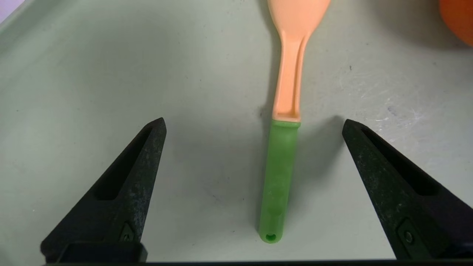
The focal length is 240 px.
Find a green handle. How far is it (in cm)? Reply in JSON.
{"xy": [283, 131], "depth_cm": 12.2}
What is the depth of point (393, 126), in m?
0.127
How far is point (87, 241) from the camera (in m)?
0.060
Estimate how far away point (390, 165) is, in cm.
8.7
